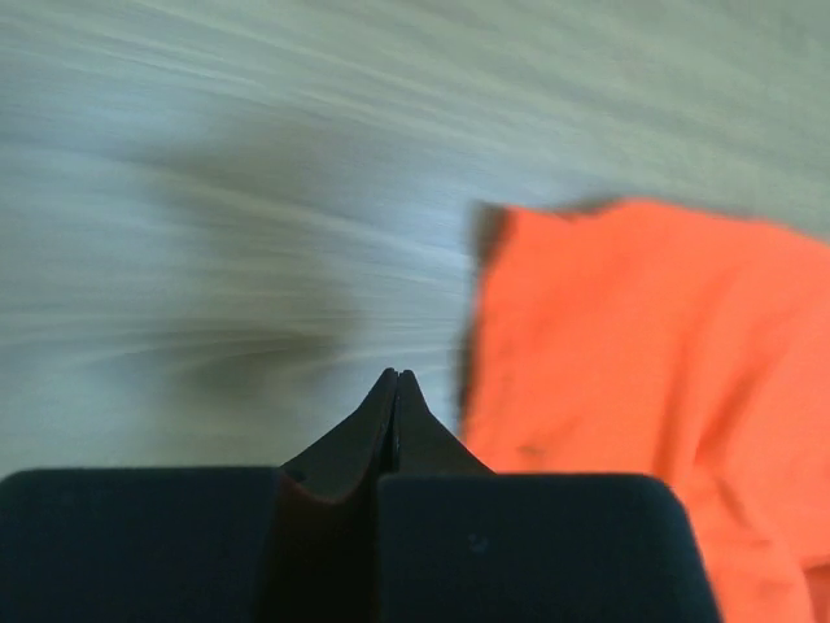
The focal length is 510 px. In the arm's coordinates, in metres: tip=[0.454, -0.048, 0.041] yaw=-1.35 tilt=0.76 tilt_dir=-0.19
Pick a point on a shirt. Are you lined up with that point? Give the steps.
Shirt: pixel (636, 351)
Where the gripper would land if lowered straight down: (375, 353)
Gap right in the image: about 0.110 m
Gap up in the image: about -0.010 m
Image right, in the arm's axes = (cos(yaw), sin(yaw)) = (cos(-1.35), sin(-1.35)) = (0.219, -0.976)
Image up, in the arm's axes = (-sin(yaw), cos(yaw)) = (0.976, 0.219)
Move = gap right * image right + gap up * image up = 0.110 * (0.219, -0.976) + (-0.010) * (0.976, 0.219) = (0.014, -0.110) m
Goal = tip + move = (0.454, -0.048) + (0.014, -0.110) = (0.468, -0.158) m
Distance to move = sqrt(0.014^2 + (-0.110)^2) = 0.111 m
Lined up (within 0.02 m)? 0.111 >= 0.02, so no
